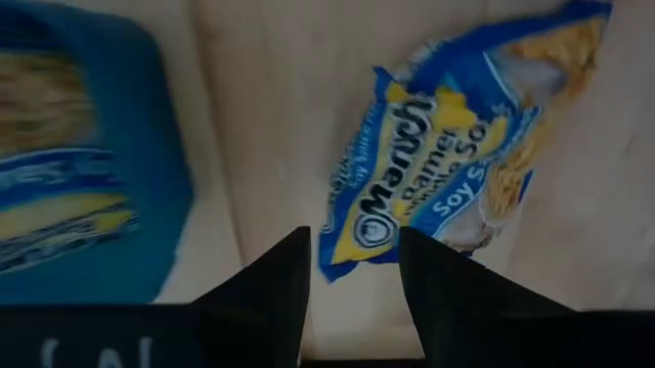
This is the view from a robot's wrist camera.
How should I move, left or right, to get my gripper in line with the blue-and-yellow noodle packet seen at x=433, y=174?
right
please estimate depth for the blue-and-yellow noodle packet seen at x=433, y=174
Round it.
14 centimetres
